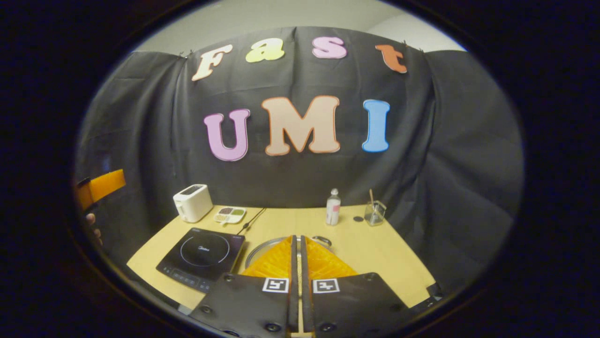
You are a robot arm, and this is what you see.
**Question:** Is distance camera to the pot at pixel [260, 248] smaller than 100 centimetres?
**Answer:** yes

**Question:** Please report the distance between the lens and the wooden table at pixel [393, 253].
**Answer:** 40.8 centimetres

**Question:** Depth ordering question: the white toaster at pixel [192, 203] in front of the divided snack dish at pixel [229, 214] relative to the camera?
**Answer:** yes

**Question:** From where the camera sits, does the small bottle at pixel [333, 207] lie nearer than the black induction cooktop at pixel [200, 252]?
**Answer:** no

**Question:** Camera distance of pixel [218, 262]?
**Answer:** 33.7 centimetres

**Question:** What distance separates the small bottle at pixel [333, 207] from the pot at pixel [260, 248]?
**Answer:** 35.5 centimetres

